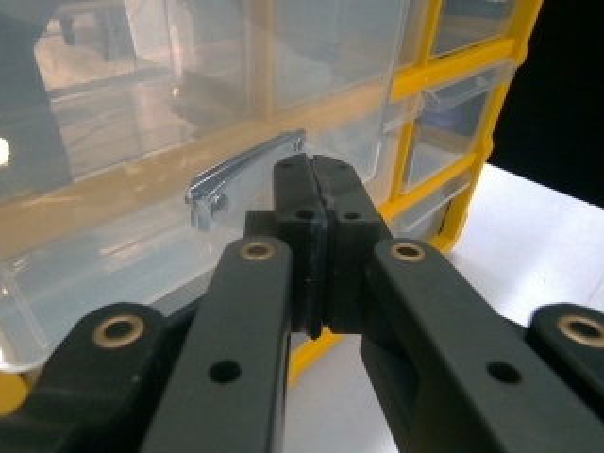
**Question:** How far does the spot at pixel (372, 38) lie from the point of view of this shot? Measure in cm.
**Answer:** about 20.1 cm

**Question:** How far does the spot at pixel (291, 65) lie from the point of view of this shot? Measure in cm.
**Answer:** about 17.0 cm

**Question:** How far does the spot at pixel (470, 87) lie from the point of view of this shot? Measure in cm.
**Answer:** about 28.3 cm

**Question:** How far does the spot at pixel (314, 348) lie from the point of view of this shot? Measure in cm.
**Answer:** about 31.2 cm

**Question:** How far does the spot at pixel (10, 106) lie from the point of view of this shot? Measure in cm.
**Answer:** about 10.7 cm

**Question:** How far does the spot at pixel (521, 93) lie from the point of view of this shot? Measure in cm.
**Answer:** about 100.1 cm

